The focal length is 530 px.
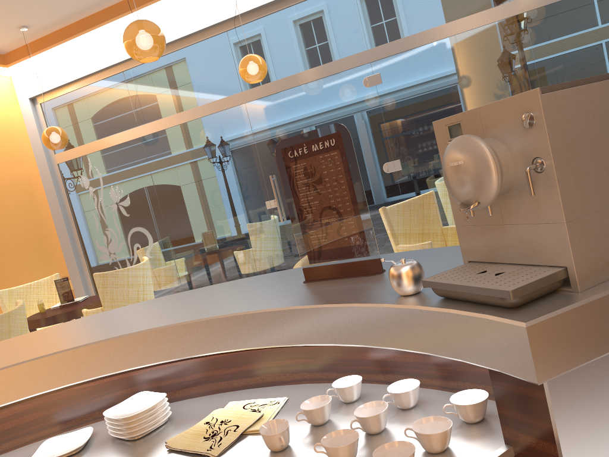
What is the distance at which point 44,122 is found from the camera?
7.70 m

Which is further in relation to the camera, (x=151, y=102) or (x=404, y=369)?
(x=151, y=102)

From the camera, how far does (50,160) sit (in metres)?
7.78

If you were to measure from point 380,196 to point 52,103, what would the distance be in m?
4.96

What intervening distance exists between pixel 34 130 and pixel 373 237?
7652 millimetres

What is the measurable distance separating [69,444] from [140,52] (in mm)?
2924

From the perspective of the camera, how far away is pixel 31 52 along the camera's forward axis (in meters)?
6.92

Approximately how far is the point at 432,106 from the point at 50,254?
5715 mm

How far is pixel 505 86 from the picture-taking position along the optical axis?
553cm

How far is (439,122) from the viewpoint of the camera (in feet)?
3.48

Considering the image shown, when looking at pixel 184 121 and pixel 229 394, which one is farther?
pixel 184 121

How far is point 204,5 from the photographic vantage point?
254 inches

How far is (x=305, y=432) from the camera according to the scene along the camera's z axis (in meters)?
1.23

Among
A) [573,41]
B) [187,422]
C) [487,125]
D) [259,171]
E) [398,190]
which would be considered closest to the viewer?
[487,125]

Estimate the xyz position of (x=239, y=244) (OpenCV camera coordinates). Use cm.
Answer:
(-85, 22, 694)

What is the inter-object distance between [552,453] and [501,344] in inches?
9.0

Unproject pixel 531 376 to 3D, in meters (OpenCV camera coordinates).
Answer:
(0.35, 0.23, 0.81)

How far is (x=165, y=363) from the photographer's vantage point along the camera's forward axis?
149 centimetres

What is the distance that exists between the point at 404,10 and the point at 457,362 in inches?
209

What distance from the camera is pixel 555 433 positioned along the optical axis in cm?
88

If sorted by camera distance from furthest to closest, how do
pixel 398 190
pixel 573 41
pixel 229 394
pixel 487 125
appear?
pixel 398 190 → pixel 573 41 → pixel 229 394 → pixel 487 125

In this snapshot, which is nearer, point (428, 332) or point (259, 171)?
point (428, 332)

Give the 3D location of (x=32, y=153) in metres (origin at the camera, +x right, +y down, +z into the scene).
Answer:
(-3.99, -1.10, 7.74)
